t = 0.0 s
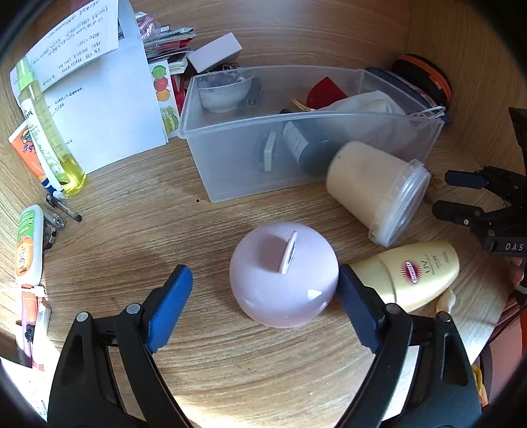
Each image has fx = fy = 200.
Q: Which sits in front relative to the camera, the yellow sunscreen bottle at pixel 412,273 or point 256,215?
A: The yellow sunscreen bottle at pixel 412,273.
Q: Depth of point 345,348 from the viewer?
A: 0.100 metres.
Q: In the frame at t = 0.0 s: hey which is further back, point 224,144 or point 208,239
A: Point 208,239.
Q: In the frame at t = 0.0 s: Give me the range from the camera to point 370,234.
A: 0.126 metres.
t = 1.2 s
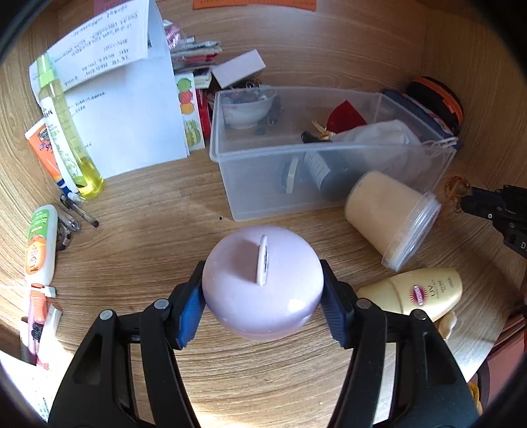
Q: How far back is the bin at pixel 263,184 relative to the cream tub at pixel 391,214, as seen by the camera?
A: 0.029 metres.
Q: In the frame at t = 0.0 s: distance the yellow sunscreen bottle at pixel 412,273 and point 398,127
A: 0.126 metres.
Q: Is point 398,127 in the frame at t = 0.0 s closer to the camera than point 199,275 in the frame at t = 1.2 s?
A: Nope.
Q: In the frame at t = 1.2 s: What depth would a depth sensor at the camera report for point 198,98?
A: 0.217 metres.
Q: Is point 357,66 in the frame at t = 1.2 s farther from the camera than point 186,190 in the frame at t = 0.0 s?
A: Yep.
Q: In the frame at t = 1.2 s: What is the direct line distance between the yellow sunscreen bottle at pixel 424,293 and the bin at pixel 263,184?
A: 0.148 metres.
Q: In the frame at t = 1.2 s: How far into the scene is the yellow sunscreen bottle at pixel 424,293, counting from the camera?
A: 0.104 metres.
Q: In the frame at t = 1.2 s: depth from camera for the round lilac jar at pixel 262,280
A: 0.079 metres.
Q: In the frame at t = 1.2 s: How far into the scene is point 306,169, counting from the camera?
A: 0.144 metres.
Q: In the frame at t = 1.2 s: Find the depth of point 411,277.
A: 0.116 metres.
